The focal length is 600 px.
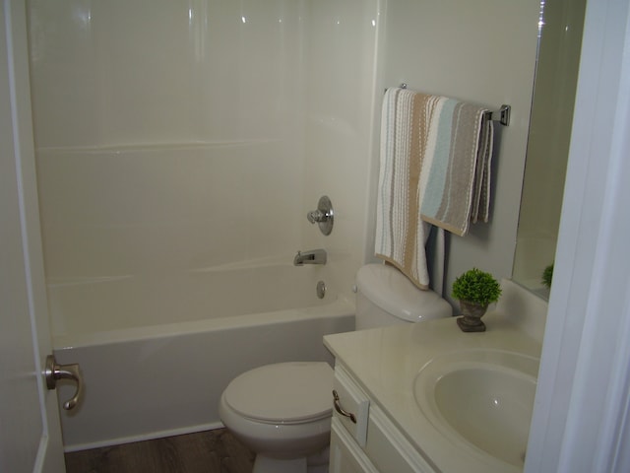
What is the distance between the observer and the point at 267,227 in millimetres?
3059

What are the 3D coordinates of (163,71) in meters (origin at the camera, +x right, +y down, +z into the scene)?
(-0.68, -0.74, 2.72)

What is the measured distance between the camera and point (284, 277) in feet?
10.2

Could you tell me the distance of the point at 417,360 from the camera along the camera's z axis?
141 cm

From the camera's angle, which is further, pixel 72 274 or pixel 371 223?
pixel 72 274

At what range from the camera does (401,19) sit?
2.07m

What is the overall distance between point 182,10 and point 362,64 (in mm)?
951

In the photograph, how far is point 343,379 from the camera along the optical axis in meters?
1.44

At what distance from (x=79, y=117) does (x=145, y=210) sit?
502 millimetres

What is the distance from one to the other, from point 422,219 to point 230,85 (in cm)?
139

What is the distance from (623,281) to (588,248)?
0.13 ft

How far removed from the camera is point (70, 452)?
2.26 metres

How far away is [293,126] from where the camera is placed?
2965 mm

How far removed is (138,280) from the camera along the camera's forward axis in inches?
115

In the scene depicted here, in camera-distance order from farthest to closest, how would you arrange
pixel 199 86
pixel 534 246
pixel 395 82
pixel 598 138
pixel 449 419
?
pixel 199 86, pixel 395 82, pixel 534 246, pixel 449 419, pixel 598 138

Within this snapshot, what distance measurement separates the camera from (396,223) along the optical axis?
200cm

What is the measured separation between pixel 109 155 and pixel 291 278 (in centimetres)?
106

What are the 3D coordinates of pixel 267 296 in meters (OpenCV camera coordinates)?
(-0.25, 0.31, 3.10)

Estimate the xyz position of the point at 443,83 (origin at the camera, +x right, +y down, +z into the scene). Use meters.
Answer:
(0.40, -0.48, 1.87)

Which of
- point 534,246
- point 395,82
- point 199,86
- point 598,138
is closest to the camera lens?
point 598,138

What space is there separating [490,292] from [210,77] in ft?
5.93

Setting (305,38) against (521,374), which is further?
(305,38)

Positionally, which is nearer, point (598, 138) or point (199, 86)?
point (598, 138)
